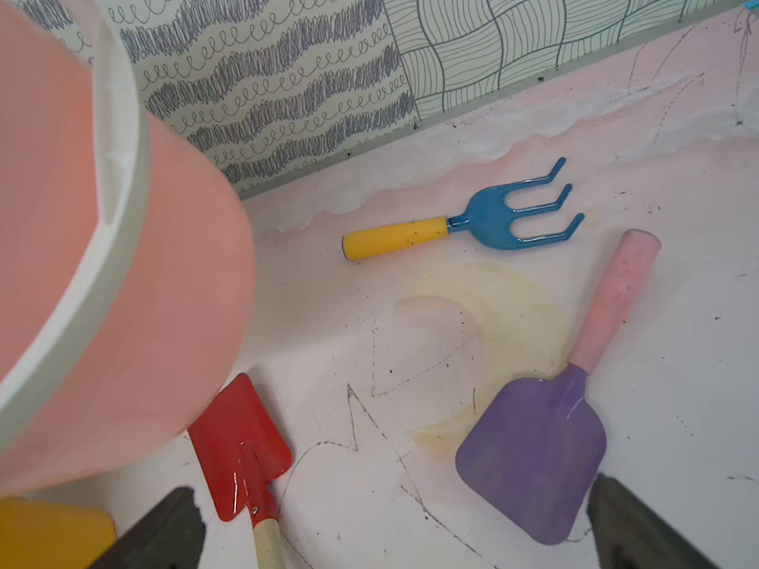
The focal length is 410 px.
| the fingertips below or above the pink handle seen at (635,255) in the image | below |
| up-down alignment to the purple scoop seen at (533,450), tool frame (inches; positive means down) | 4.9 |
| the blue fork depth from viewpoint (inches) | 14.6 |
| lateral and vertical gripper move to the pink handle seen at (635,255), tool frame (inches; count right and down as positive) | (6.6, 1.2) |
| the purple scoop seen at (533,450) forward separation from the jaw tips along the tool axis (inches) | 5.0 |
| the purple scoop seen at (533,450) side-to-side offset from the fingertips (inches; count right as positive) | 3.5 |
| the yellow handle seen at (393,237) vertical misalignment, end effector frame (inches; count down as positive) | 2.2 |
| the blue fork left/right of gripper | right |
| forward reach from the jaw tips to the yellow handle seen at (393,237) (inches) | 11.5 |
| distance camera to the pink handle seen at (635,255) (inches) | 11.2 |
